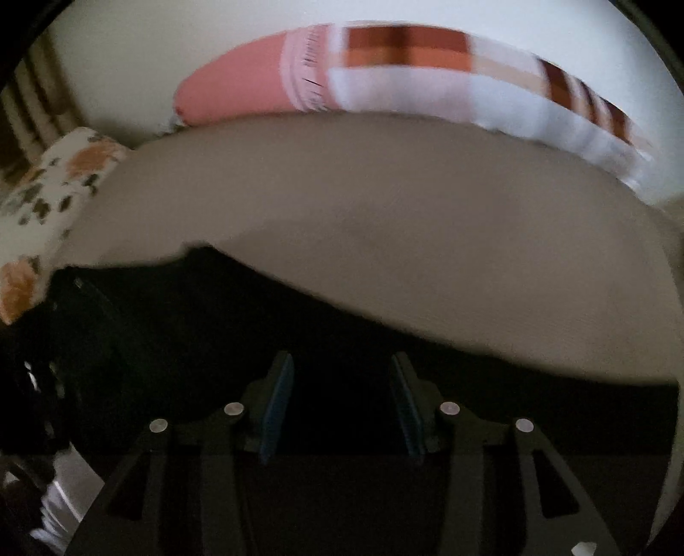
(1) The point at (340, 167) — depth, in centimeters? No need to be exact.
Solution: 27
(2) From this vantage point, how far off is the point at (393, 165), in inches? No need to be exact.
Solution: 10
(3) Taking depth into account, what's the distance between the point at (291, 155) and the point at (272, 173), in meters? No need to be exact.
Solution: 0.04
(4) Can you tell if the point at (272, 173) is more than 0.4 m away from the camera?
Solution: nope
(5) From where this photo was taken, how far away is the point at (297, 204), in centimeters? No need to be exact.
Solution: 24
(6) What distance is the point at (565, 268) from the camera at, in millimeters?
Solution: 164
